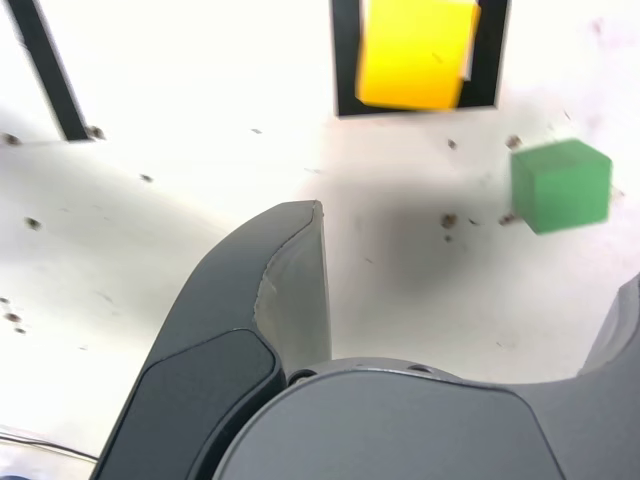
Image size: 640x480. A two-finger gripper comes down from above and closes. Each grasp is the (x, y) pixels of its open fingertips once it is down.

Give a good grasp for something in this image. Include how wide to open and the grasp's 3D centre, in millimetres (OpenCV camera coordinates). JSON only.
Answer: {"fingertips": [[525, 229], [579, 122]], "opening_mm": 73, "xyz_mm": [148, -38, 246]}

